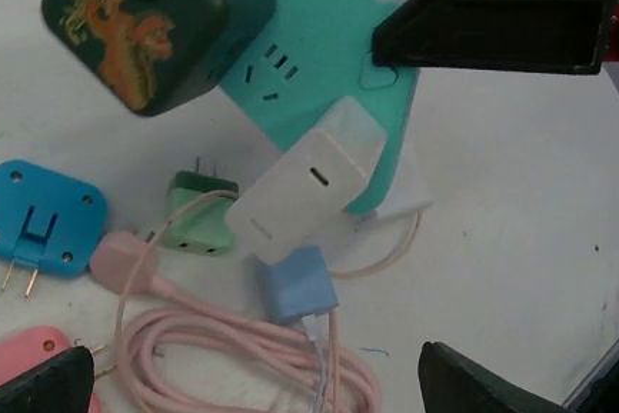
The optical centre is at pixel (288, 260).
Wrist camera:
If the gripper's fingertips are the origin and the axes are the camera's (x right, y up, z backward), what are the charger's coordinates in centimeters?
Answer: (1.4, 4.9, -4.9)
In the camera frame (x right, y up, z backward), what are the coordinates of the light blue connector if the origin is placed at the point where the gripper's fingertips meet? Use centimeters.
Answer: (1.4, 0.5, -19.9)
